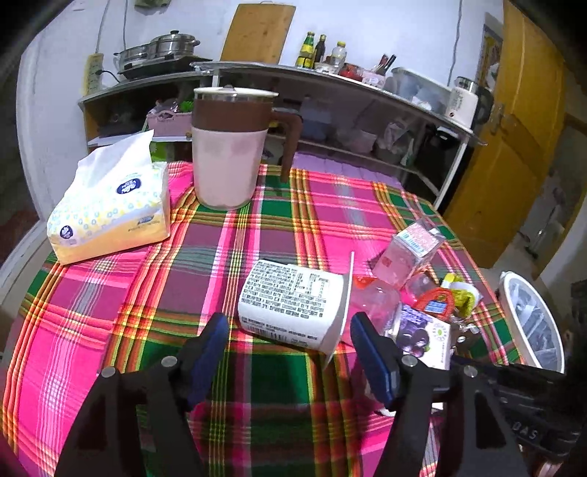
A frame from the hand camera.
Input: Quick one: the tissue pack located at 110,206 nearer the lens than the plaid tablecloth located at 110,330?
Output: no
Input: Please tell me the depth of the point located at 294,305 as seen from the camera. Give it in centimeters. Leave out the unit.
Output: 12.8
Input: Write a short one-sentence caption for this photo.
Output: A black gripper reaches over a plaid-covered table holding a pitcher, a pack of tissues and a cluster of small items.
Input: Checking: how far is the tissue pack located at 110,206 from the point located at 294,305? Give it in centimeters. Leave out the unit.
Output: 17.2
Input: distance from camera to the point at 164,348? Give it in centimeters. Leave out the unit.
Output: 12.7
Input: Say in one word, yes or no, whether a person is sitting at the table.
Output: No
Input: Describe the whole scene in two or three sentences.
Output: A table covered with a colorful plaid cloth holds a pack of tissues, a pitcher with a brown top and handle, a white container with printed text lying on its side, and a jumble of small packages. Black gripper fingers reach in from the bottom of the view. Behind the table are a shelf with bottles, pots and other kitchen items, and an open wooden door.
